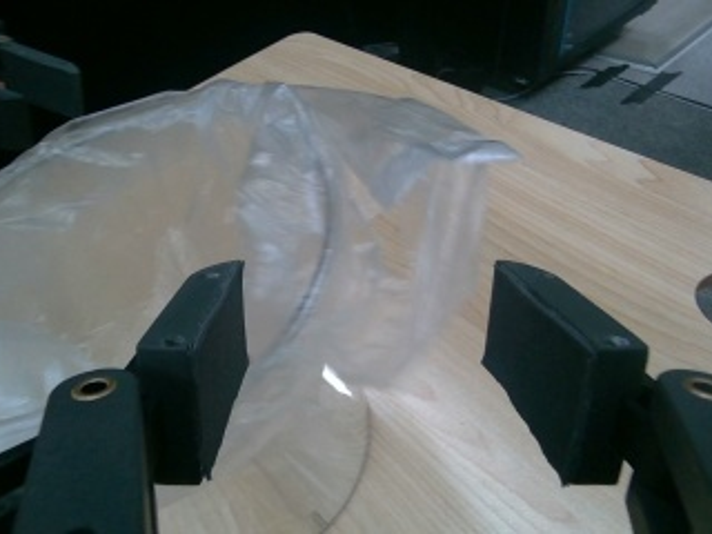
Which is closer to the camera if you compare the spot at (468, 495) and the spot at (499, 179)?
=> the spot at (468, 495)
The spot at (517, 479) — depth (millimetres)?
=> 239 mm
Quick check: how far is the spot at (499, 179) from the spot at (517, 479) (millimetres)?
=> 223 mm
Camera-to-spot at (508, 250) range (millimetres)?
=> 333 mm
How much larger is the depth of the spot at (455, 94) than that of the spot at (530, 196) (millimetres)?
=> 102 mm
What depth does the camera see the spot at (503, 30) at (millimetres)?
=> 1371 mm
If I drew a straight line from the spot at (508, 250) to the spot at (455, 94), how long would it be (millimetres)?
=> 202 mm
